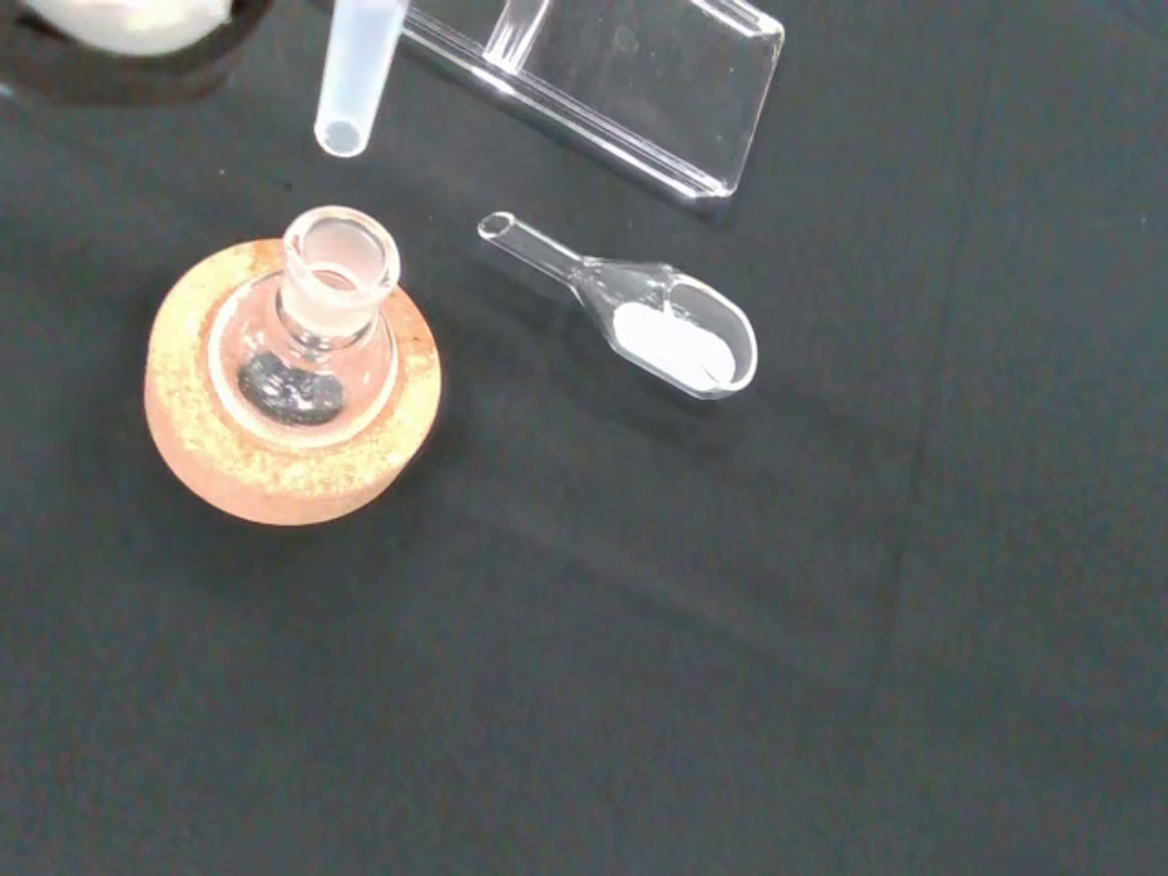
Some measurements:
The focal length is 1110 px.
What's the distance from my viewpoint to the scoop at 679,329 in inches?
Answer:
approx. 15.3 inches
Estimate the little round-bottom flask at 294,375's real width, not how big it looks in the image. Report lengths in inches.
Answer:
approx. 3.2 inches
I need the actual distance from the little round-bottom flask at 294,375 to the scoop at 679,329, not the on-screen one. Report lengths in inches.
Answer:
approx. 5.6 inches
